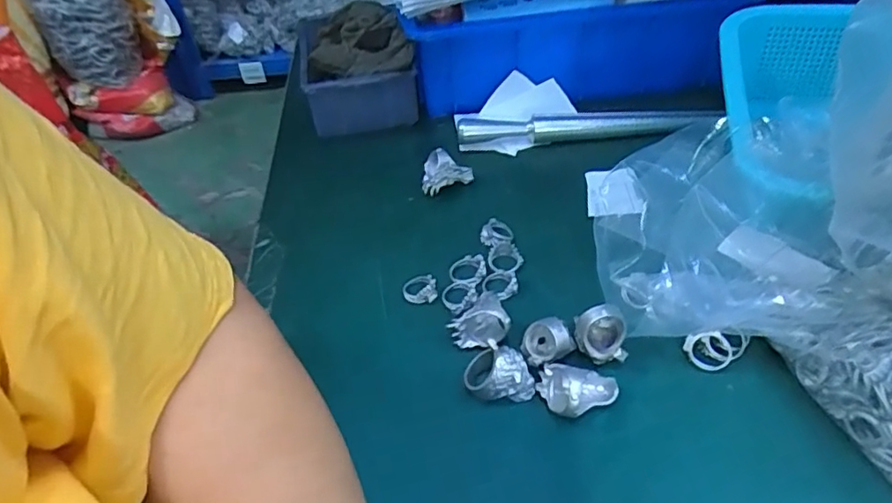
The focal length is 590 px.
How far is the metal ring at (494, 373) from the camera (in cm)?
31.0
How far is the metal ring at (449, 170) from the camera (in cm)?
43.3
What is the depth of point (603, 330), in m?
0.310
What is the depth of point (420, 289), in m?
0.370
